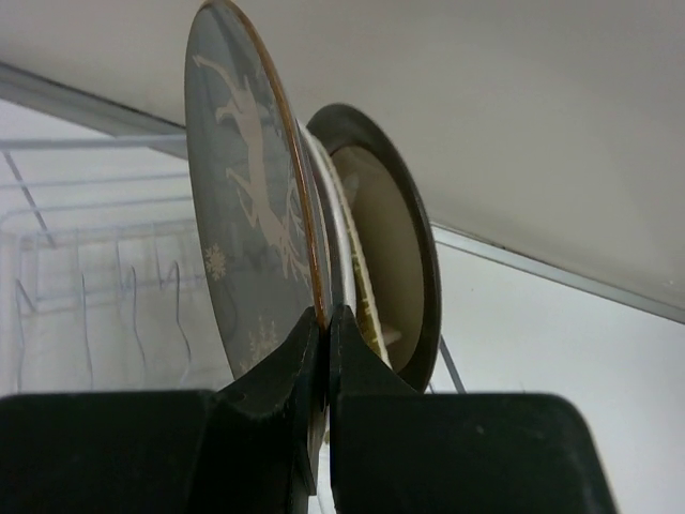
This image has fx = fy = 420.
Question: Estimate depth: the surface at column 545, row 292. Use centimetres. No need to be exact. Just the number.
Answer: 53

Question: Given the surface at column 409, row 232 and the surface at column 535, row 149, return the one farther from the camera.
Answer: surface at column 535, row 149

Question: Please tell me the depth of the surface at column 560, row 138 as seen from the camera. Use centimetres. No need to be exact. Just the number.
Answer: 42

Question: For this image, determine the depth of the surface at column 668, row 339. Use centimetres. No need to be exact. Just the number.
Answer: 55

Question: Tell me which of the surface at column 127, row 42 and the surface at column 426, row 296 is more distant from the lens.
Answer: surface at column 127, row 42

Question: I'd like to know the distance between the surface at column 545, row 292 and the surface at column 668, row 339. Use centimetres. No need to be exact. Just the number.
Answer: 19

